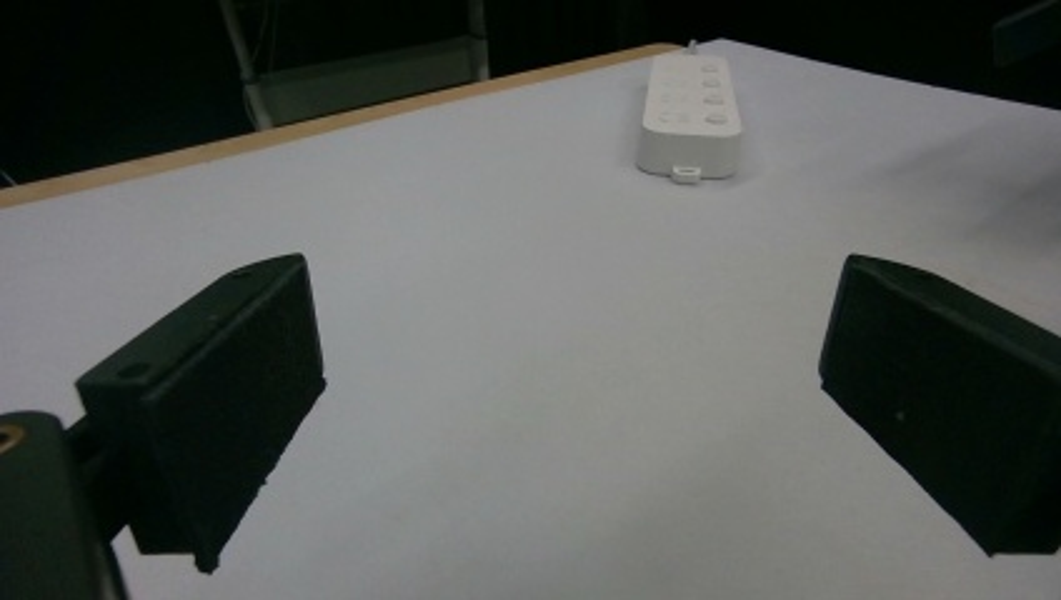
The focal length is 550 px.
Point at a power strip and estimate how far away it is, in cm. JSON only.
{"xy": [694, 118], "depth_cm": 38.9}
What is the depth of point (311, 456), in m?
0.209
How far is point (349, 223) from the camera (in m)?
0.354
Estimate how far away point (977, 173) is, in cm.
38.3
